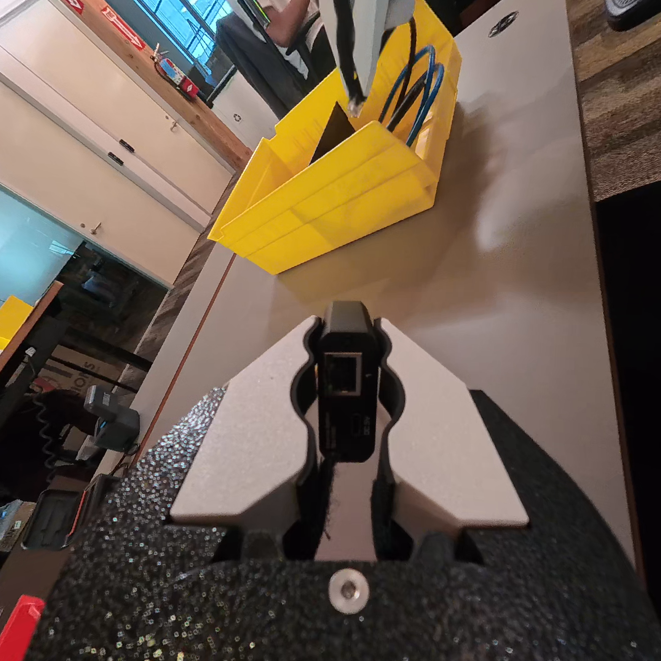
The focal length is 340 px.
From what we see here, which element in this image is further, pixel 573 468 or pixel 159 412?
pixel 159 412

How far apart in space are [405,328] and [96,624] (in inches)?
9.99

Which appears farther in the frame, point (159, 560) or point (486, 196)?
point (486, 196)

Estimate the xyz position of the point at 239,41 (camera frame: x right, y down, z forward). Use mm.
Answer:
(-461, -1490, 1914)

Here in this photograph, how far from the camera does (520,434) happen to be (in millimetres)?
77

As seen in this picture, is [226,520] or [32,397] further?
[32,397]

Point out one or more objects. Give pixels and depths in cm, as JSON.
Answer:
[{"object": "switch", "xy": [346, 384], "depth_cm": 11.6}, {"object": "table", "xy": [509, 301], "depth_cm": 22.4}]

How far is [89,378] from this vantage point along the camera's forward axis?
3.57m

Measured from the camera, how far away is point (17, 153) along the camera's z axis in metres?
3.49

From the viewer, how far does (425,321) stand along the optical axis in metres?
0.27

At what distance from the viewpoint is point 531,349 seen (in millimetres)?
197

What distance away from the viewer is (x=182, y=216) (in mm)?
4543

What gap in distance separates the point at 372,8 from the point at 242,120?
15.807 feet

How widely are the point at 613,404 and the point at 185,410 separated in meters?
0.49

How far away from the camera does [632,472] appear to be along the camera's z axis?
16.0cm

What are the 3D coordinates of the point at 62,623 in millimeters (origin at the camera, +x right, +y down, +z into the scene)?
(-39, 43, 48)

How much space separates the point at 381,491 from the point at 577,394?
124mm

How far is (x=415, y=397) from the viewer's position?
90 millimetres
